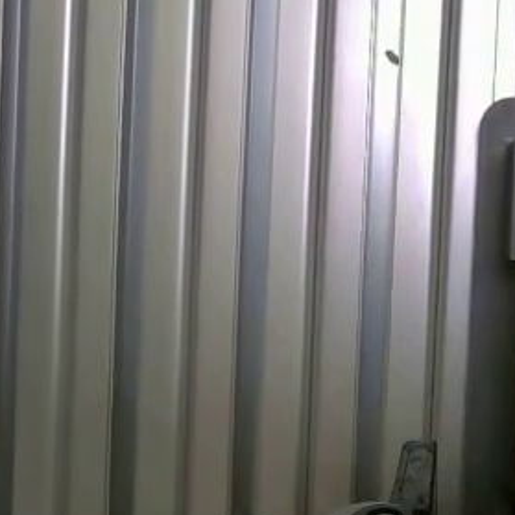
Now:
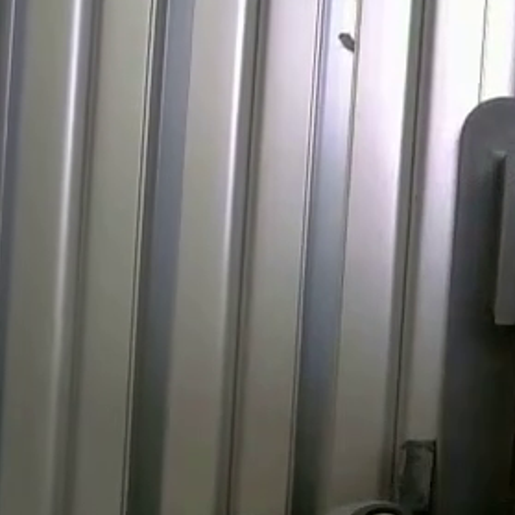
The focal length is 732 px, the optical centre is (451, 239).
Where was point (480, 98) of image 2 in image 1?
[494, 99]
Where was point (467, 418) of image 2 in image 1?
[489, 335]
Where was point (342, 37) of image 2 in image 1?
[388, 54]
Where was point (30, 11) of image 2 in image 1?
[154, 40]
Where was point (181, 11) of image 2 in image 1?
[268, 37]
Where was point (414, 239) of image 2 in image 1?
[446, 204]
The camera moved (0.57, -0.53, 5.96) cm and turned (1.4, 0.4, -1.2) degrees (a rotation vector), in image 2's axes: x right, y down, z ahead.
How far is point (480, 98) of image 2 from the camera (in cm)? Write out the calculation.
Match in image 1: (494, 99)
Lens distortion: small
With the camera's turn undone = (494, 99) rotated by (-1.4, -0.4, 1.2) degrees = (491, 118)
Disparity in y = 118 - 98 = 20 px
Pixels from centre = 118 - 239 = -121 px
Depth = (focal length * move down - pixels from centre * move ahead) / disparity = (732 * (-0.53) - (-121) * 5.96) / 20 = (-387.96 - (-721.16)) / 20 = 333.2 / 20 = 16.7 cm
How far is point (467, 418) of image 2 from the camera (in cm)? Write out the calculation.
Match in image 1: (489, 335)
Lens distortion: small
With the camera's turn undone = (489, 335) rotated by (-1.4, -0.4, 1.2) degrees = (482, 354)
Disparity in y = 354 - 418 = -64 px
Pixels from centre = 354 - 239 = 115 px
Depth = (focal length * move down - pixels from centre * move ahead) / disparity = (732 * (-0.53) - 115 * 5.96) / (-64) = (-387.96 - 685.4) / (-64) = -1073.36 / (-64) = 16.8 cm
